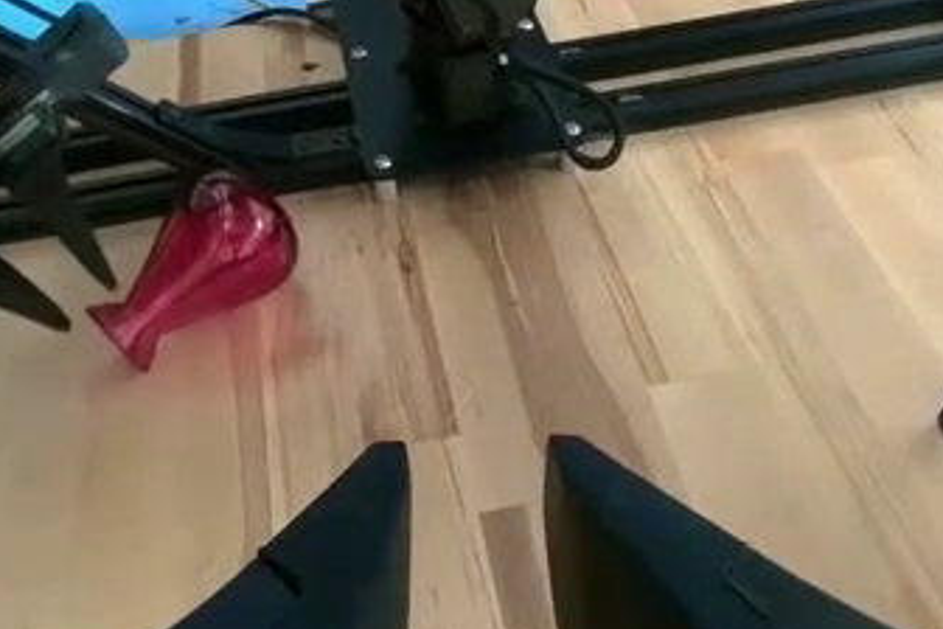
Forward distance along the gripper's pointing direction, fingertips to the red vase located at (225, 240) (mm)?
335 millimetres
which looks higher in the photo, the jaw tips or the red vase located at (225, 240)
The red vase located at (225, 240)
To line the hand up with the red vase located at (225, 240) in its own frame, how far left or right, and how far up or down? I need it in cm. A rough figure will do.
Left 9 centimetres, down 6 centimetres
